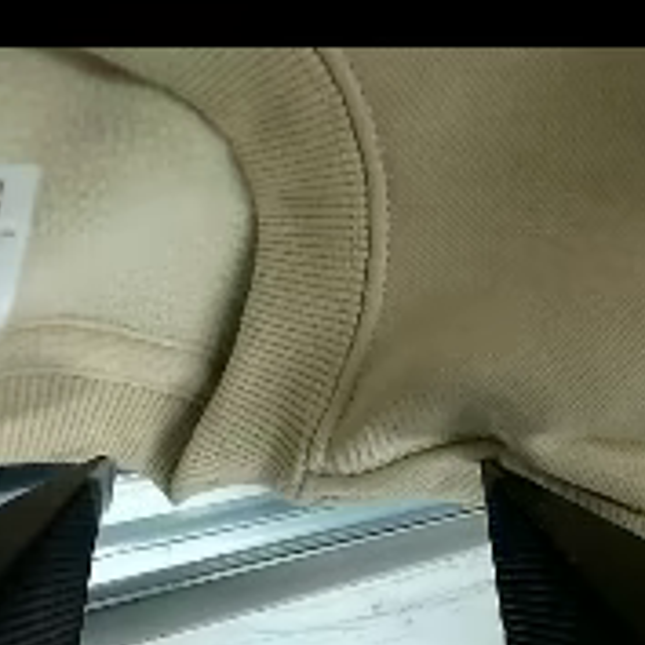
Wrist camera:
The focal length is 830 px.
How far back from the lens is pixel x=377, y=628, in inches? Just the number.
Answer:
10.2
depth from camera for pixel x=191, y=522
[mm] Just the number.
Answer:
208
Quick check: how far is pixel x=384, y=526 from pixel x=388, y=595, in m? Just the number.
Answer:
0.027
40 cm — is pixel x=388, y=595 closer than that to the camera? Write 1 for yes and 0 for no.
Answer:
1
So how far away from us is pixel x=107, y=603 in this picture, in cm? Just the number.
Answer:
20.5
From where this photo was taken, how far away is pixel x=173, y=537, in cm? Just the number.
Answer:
20.7
